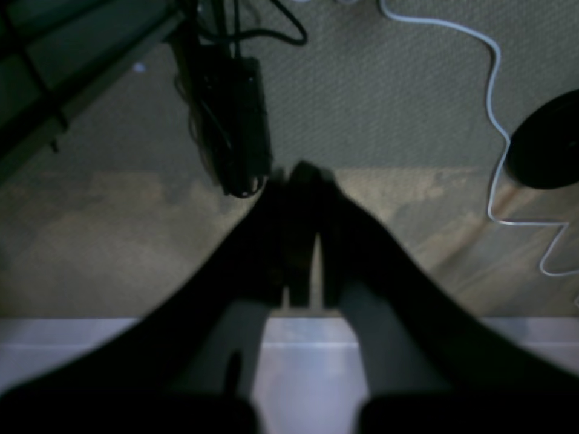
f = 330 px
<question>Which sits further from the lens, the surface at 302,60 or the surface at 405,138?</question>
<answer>The surface at 405,138.</answer>
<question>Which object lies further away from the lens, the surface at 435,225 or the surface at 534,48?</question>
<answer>The surface at 435,225.</answer>
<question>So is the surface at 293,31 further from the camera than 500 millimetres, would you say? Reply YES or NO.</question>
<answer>NO.</answer>
